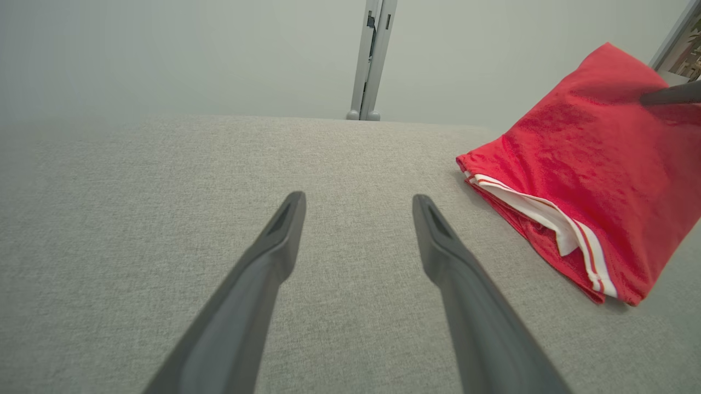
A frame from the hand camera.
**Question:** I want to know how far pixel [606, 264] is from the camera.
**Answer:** The depth is 22.2 cm.

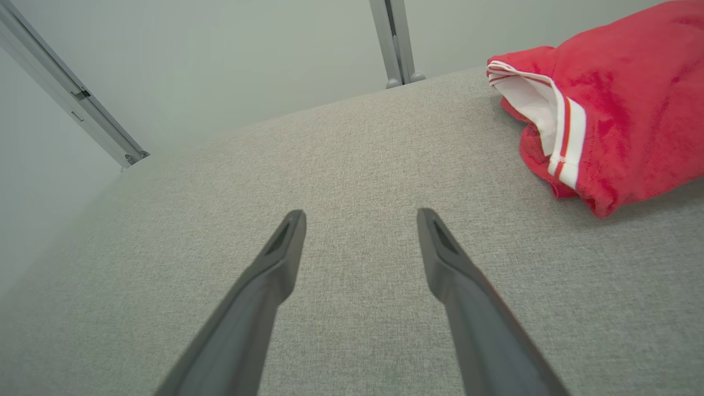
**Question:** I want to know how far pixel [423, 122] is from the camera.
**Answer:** The depth is 32.7 cm.

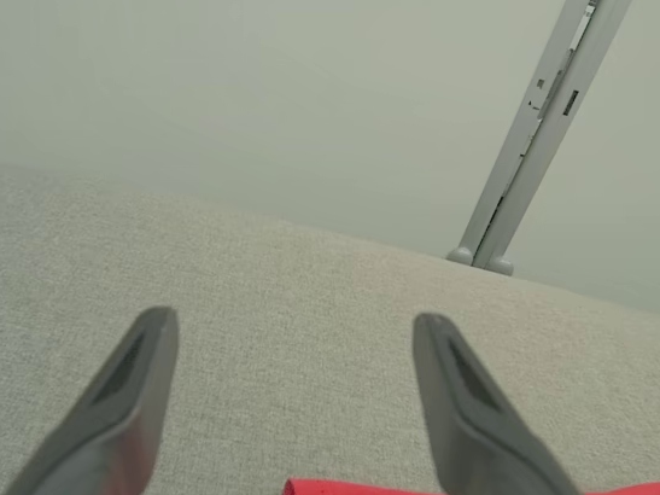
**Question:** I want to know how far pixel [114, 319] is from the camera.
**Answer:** The depth is 32.5 cm.

